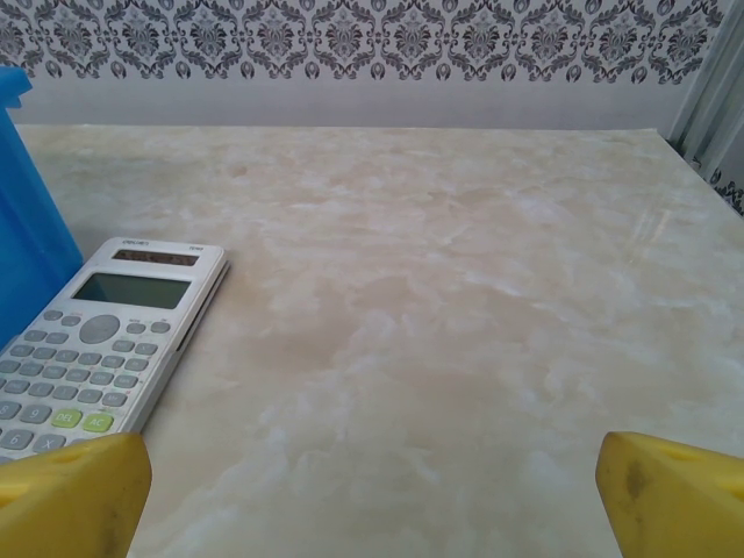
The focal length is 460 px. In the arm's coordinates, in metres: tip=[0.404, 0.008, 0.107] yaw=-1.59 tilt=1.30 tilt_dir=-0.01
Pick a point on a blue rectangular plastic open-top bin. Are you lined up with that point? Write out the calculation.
Blue rectangular plastic open-top bin: at (40, 255)
Going straight down, the gripper lands: below the picture
Offset right in the picture ≈ -0.174 m
Offset up in the picture ≈ 0.141 m
Picture right, in the arm's axes = (cos(yaw), sin(yaw)) = (cos(-1.59), sin(-1.59)) = (-0.019, -1.000)
Picture up, in the arm's axes = (-sin(yaw), cos(yaw)) = (1.000, -0.019)
Move = offset right * picture right + offset up * picture up = -0.174 * (-0.019, -1.000) + 0.141 * (1.000, -0.019) = (0.144, 0.171) m
Goal = tip + move = (0.404, 0.008) + (0.144, 0.171) = (0.548, 0.179) m
Distance to move = sqrt(0.144^2 + 0.171^2) = 0.224 m
Lined up (within 0.02 m)? 0.224 >= 0.02, so no
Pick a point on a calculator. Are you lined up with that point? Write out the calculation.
Calculator: at (86, 372)
Going straight down, the gripper lands: below the picture
Offset right in the picture ≈ -0.130 m
Offset up in the picture ≈ 0.081 m
Picture right, in the arm's axes = (cos(yaw), sin(yaw)) = (cos(-1.59), sin(-1.59)) = (-0.019, -1.000)
Picture up, in the arm's axes = (-sin(yaw), cos(yaw)) = (1.000, -0.019)
Move = offset right * picture right + offset up * picture up = -0.130 * (-0.019, -1.000) + 0.081 * (1.000, -0.019) = (0.083, 0.128) m
Goal = tip + move = (0.404, 0.008) + (0.083, 0.128) = (0.487, 0.136) m
Distance to move = sqrt(0.083^2 + 0.128^2) = 0.153 m
Lined up (within 0.02 m)? 0.153 >= 0.02, so no
